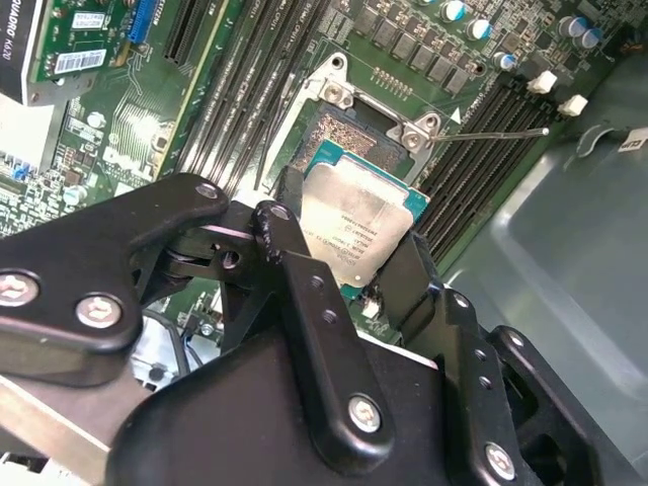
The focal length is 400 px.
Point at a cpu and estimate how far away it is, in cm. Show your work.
Position in the image: (359, 217)
Opposite edges: (302, 192), (392, 251)
Apparent size = sqrt((392 - 302)^2 + (251 - 192)^2) = 108 px
Actual size: about 3.9 cm
Depth = focal length * actual size / apparent size = 400 * 3.9 / 108 = 14.4 cm
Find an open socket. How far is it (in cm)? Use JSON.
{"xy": [344, 133], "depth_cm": 20.6}
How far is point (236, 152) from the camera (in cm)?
21.0
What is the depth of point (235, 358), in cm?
7.0
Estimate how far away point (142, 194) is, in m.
0.092
